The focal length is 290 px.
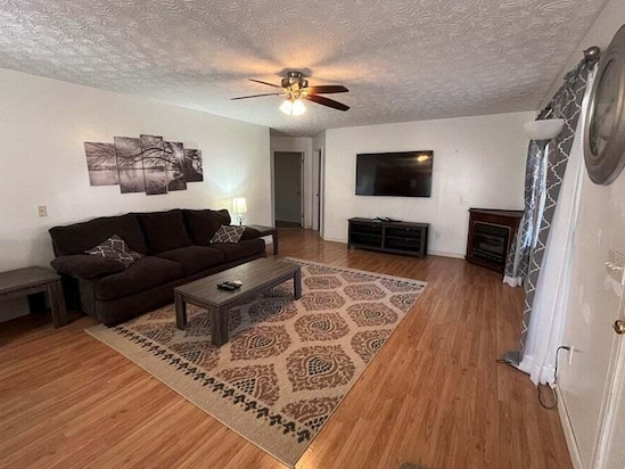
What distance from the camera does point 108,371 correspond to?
213 cm

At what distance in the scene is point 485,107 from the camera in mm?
3882

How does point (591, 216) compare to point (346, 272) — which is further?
point (346, 272)

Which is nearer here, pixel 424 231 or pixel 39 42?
pixel 39 42

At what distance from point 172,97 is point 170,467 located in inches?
146

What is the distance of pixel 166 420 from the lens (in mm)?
1716

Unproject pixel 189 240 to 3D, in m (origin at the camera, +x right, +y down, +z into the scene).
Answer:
(-1.67, 0.07, 3.98)

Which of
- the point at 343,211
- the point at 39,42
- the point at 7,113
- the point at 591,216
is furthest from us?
the point at 343,211

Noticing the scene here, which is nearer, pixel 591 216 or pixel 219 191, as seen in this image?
pixel 591 216

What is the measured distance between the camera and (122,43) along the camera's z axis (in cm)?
209

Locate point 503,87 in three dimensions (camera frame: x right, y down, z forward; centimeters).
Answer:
(204, -158, 299)

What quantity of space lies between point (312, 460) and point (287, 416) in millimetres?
304

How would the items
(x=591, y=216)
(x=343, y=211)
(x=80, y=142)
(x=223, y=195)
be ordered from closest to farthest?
(x=591, y=216), (x=80, y=142), (x=223, y=195), (x=343, y=211)

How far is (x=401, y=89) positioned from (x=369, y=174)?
2.43m

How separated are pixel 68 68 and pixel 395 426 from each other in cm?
385

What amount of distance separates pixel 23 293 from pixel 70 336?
0.51 m

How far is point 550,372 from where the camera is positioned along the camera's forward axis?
1960mm

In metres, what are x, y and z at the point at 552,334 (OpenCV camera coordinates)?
(1.59, 0.65, 1.93)

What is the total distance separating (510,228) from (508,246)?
0.25 m

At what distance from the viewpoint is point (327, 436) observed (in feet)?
5.29

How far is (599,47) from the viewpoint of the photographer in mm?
1563

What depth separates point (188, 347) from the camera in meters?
2.39

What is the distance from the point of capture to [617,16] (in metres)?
1.36
